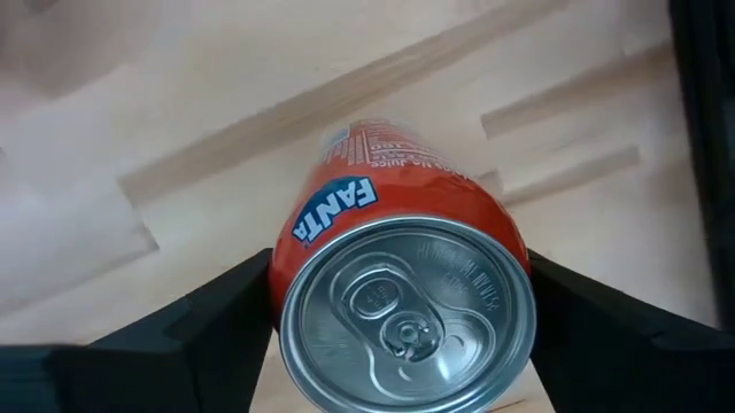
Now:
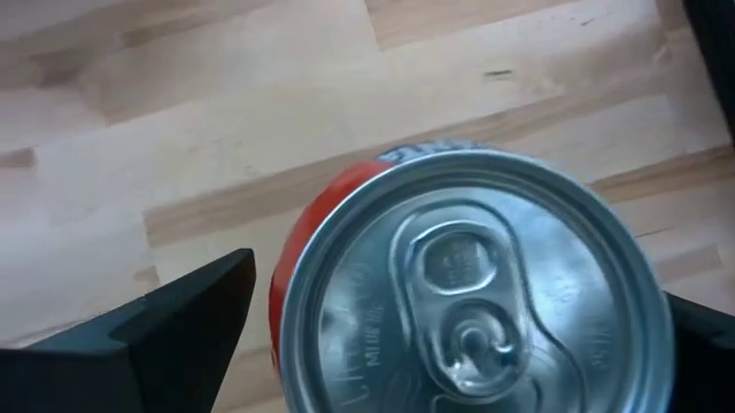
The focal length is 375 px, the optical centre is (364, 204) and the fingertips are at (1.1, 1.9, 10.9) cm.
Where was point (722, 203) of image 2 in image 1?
[655, 103]
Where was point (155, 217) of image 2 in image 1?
[130, 181]
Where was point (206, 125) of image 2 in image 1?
[147, 88]
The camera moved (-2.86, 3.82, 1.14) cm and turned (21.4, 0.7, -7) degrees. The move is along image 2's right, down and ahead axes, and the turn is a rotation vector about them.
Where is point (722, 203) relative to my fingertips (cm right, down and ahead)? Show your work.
Same point in image 1: (655, 103)
Lens distortion: small
With the camera's turn undone = (655, 103) rotated by (-21.4, -0.7, 7) degrees = (646, 281)
Shift in y = 281 − 203 = 78 px
Pixels from centre = 281 − 204 = 77 px
Depth = (focal length × move down − pixels from centre × move ahead) ÷ shift = (375 × 3.82 − 77 × 1.14) ÷ 78 = (1432.5 − 87.78) ÷ 78 = 1344.72 ÷ 78 = 17.2 cm
Right of the camera ≈ 16.7 cm
Down from the camera ≈ 0.0 cm
From the fingertips = (right, down, depth) − fingertips = (16.7, 0.0, 17.2) − (1.1, 1.9, 10.9) = (15.6, -1.9, 6.3) cm
Would closing now pinch that exact spot? no
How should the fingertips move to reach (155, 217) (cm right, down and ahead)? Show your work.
Same point in image 1: (130, 181)
Lens distortion: small
With the camera's turn undone = (130, 181) rotated by (-21.4, -0.7, 7) degrees = (111, 294)
Shift in y = 294 − 217 = 77 px
Pixels from centre = 294 − 204 = 90 px
Depth = (focal length × move down − pixels from centre × move ahead) ÷ shift = (375 × 3.82 − 90 × 1.14) ÷ 77 = (1432.5 − 102.6) ÷ 77 = 1329.9 ÷ 77 = 17.3 cm
Right of the camera ≈ -9.8 cm
Down from the camera ≈ 0.6 cm
From the fingertips = (right, down, depth) − fingertips = (-9.8, 0.6, 17.3) − (1.1, 1.9, 10.9) = (-10.9, -1.3, 6.4) cm
Would closing now pinch that exact spot? no
